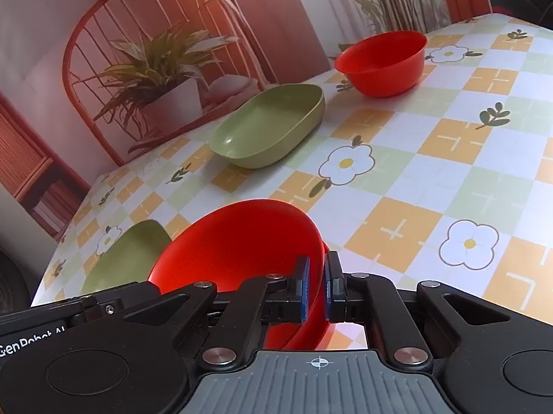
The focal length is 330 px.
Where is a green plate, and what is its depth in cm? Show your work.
Position in the image: (266, 129)
Endpoints: (227, 159), (318, 86)
Apparent size = √((318 - 227)² + (159 - 86)²) = 117 px
Physical size ≈ 14.6 cm
Depth = focal length · physical size / apparent size = 330 · 14.6 / 117 = 41.2 cm
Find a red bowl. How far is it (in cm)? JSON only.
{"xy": [395, 73], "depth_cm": 32.4}
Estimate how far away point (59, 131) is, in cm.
55.9
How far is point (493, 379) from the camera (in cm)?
4.5
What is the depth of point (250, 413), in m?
0.042
